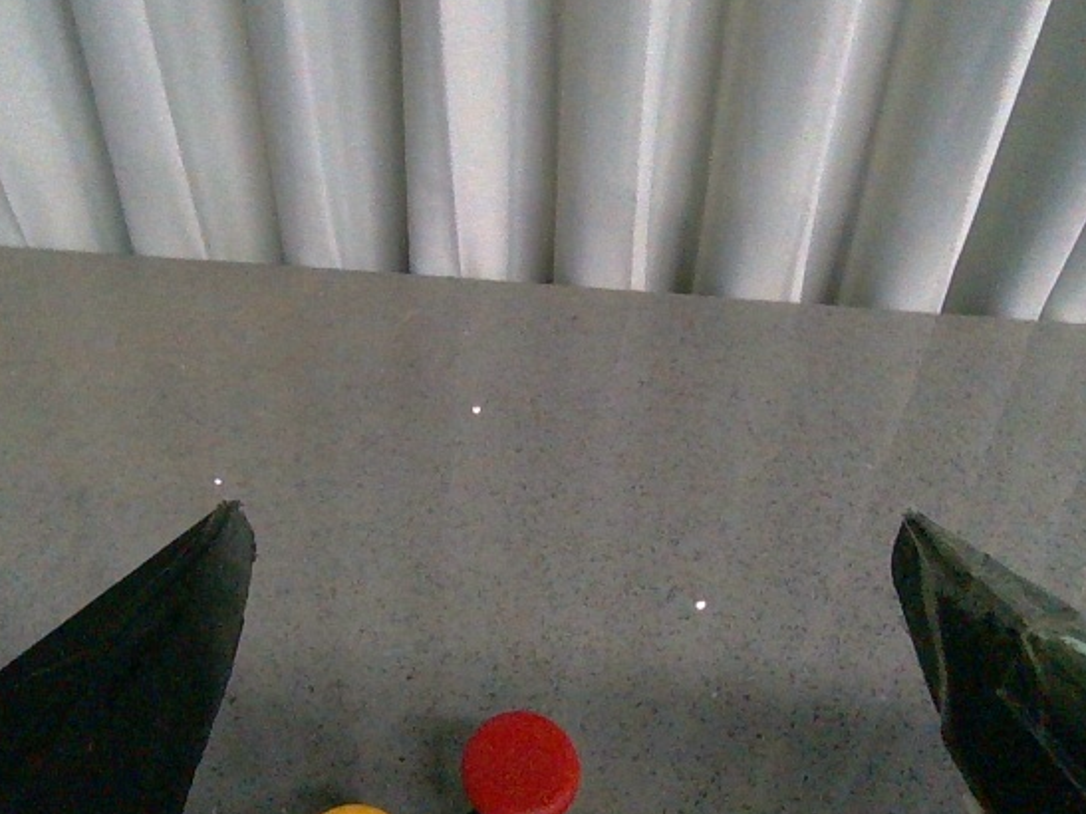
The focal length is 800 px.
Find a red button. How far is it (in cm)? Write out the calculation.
Pixel: (523, 769)
Opposite edges: (461, 771), (580, 771)
Apparent span = 580 - 461 = 119 px
Physical span ~ 3.7 cm
Depth = focal length * physical span / apparent span = 800 * 3.7 / 119 = 24.9 cm
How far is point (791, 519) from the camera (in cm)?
45.2
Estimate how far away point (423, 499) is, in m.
0.47
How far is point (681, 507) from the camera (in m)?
0.46
